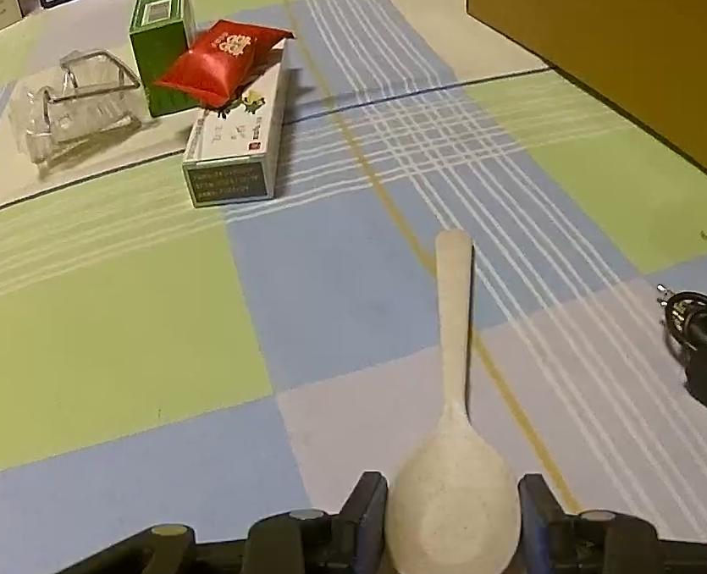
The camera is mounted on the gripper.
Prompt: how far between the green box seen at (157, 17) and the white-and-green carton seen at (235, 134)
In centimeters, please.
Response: 10.2 cm.

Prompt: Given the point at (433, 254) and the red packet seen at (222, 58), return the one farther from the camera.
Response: The red packet seen at (222, 58).

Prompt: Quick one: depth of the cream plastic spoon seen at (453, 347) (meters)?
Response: 0.201 m.

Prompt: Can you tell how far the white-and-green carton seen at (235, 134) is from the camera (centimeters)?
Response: 27.3 cm.

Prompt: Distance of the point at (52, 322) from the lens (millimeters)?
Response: 236 mm.

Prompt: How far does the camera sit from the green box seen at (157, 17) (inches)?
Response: 12.2 in.

